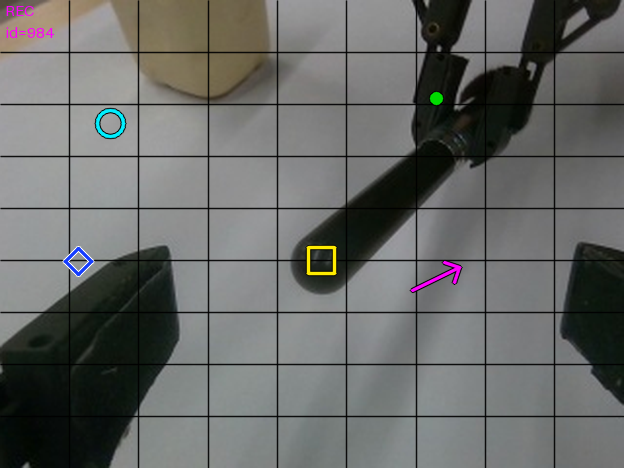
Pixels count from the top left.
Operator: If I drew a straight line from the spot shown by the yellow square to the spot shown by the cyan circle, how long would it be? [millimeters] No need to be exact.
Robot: ~248 millimetres
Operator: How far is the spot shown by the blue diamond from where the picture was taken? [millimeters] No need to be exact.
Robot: ~224 millimetres
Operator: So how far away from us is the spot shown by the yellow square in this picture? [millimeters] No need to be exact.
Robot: ~108 millimetres
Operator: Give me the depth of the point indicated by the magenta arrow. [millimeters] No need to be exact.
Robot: ~216 millimetres
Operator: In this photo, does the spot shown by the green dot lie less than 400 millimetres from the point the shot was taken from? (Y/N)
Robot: Y
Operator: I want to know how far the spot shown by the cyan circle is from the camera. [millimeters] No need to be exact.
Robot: ~294 millimetres
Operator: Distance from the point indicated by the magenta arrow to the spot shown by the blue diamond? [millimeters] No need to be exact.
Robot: ~198 millimetres
